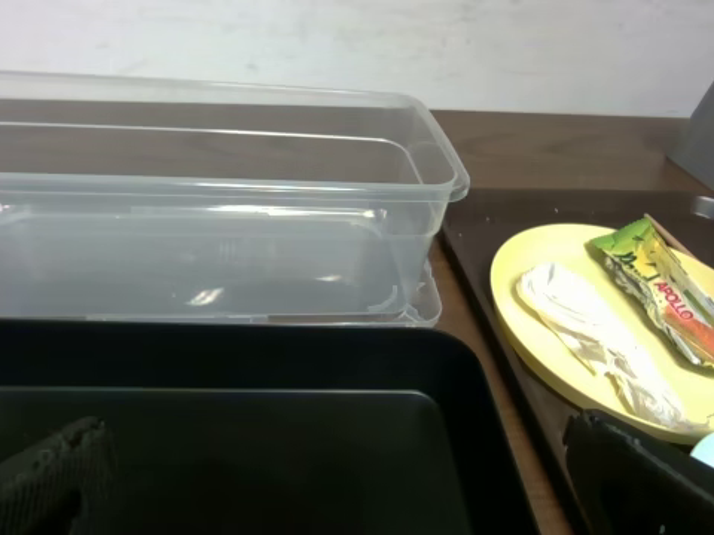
fingertip-to-black tray at pixel column 295, row 430 lateral offset ... 0.8 inches left
TCP advance needed to reach the black tray at pixel column 295, row 430 ... 4.2 inches
